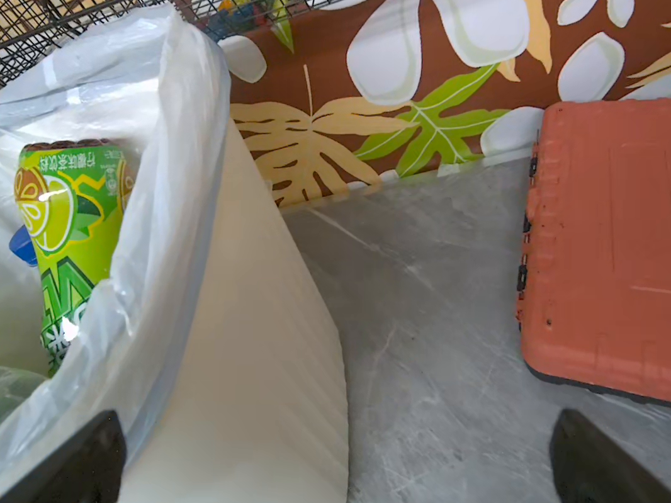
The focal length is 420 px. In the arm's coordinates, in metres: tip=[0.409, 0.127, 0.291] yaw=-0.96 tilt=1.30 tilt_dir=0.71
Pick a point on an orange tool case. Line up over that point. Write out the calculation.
Orange tool case: pixel (658, 308)
Where the gripper would land: below the image
Offset right in the image ≈ 0.160 m
Offset up in the image ≈ 0.132 m
Image right, in the arm's axes = (cos(yaw), sin(yaw)) = (cos(-0.96), sin(-0.96)) = (0.574, -0.819)
Image up, in the arm's axes = (-sin(yaw), cos(yaw)) = (0.819, 0.574)
Move = offset right * image right + offset up * image up = 0.160 * (0.574, -0.819) + 0.132 * (0.819, 0.574) = (0.200, -0.055) m
Target = tip + move = (0.409, 0.127) + (0.200, -0.055) = (0.609, 0.072) m
Length of the move = sqrt(0.200^2 + (-0.055)^2) = 0.207 m
Lined up before the move (within 0.02 m)? 0.207 >= 0.02, so no
